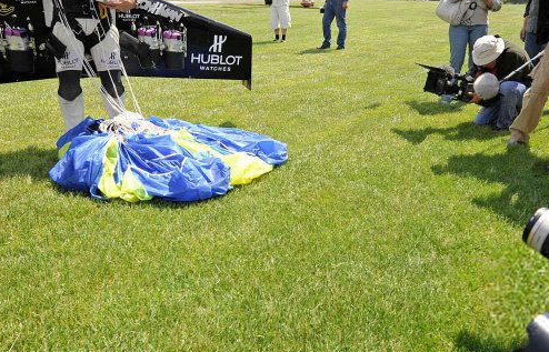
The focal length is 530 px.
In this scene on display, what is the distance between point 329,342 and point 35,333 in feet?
5.19

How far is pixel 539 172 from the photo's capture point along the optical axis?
16.2 ft

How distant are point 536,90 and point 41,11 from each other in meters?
5.42

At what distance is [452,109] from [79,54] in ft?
15.9

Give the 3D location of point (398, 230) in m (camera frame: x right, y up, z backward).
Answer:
(0.97, -0.42, -4.07)

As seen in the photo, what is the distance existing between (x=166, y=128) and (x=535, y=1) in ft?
17.0

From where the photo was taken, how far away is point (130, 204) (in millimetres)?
4772

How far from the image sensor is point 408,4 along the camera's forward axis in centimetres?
3820

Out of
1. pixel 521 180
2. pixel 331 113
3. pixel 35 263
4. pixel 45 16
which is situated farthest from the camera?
pixel 331 113

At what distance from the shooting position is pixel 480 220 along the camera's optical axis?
13.6 feet

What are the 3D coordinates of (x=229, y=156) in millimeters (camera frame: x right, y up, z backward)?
(-410, 203, -5508)

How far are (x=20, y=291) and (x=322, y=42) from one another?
1261 centimetres

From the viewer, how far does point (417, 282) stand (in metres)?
3.36

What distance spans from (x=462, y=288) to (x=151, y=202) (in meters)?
2.74

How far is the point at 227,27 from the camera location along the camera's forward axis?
7.28m

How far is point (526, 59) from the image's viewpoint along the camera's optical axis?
656 cm

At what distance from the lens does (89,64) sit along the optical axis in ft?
20.1

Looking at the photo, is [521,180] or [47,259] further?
[521,180]

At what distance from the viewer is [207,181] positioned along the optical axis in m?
4.94

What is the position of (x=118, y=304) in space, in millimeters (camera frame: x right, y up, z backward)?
(-882, -756, -3390)

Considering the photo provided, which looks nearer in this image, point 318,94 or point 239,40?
point 239,40

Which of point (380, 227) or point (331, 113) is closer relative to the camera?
point (380, 227)

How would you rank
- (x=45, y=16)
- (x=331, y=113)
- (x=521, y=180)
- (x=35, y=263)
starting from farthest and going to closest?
(x=331, y=113) → (x=45, y=16) → (x=521, y=180) → (x=35, y=263)
